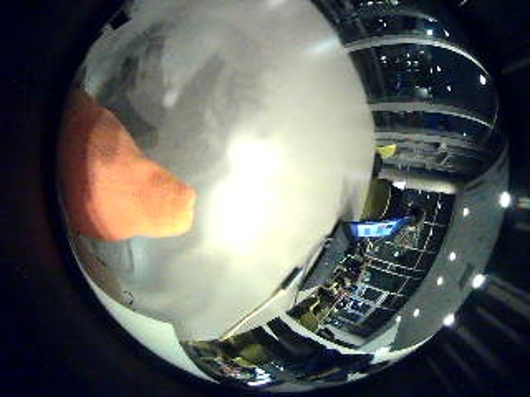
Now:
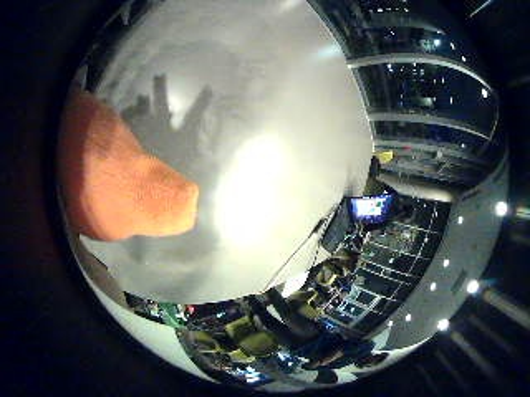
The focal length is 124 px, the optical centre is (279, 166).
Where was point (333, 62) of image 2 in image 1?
[298, 12]
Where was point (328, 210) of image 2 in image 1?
[310, 250]
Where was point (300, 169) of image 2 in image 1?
[200, 222]
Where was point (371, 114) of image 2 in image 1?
[371, 105]
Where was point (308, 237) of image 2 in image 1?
[274, 293]
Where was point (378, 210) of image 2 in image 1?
[387, 232]
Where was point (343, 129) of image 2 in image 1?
[330, 116]
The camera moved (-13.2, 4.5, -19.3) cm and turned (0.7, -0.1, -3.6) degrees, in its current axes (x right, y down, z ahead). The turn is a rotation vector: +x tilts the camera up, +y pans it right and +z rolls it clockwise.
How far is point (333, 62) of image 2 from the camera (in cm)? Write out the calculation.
Match in image 1: (298, 12)
Lens distortion: too large to triangulate
Estimated depth ≈ 33.7 cm
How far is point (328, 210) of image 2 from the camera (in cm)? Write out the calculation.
Match in image 1: (310, 250)
Lens distortion: too large to triangulate
Estimated depth ≈ 46.5 cm
